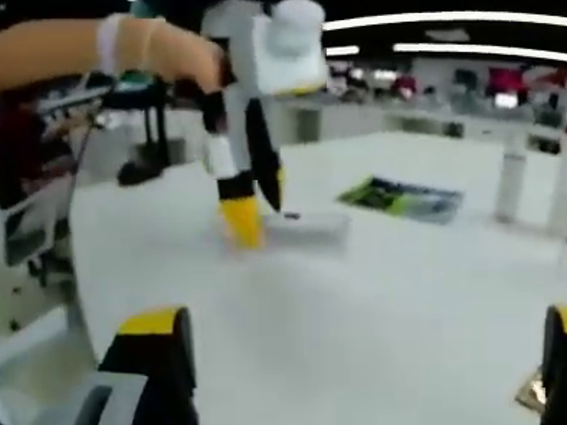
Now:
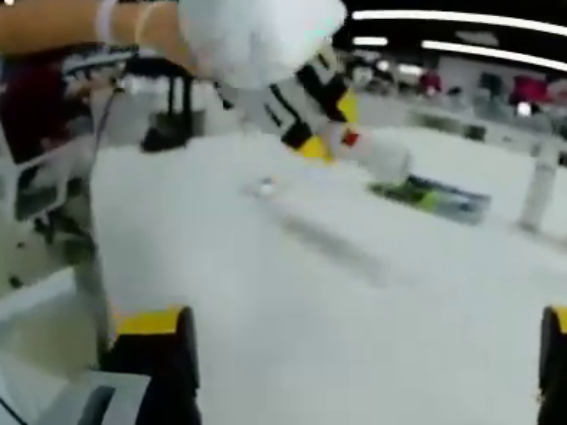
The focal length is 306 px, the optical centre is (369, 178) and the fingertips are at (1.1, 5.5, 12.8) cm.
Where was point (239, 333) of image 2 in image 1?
[228, 349]
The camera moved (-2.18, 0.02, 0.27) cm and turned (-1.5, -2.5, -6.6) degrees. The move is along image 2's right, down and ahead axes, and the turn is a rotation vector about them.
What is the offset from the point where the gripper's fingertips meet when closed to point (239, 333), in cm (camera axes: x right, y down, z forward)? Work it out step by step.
Same point in image 1: (228, 349)
Lens distortion: too large to triangulate
Estimated depth ≈ 14.6 cm
Right of the camera ≈ -7.4 cm
Down from the camera ≈ 8.8 cm
From the fingertips = (right, down, depth) - fingertips = (-7.4, 8.8, 14.6) - (1.1, 5.5, 12.8) = (-8.5, 3.3, 1.8) cm
Would closing now pinch that exact spot? no
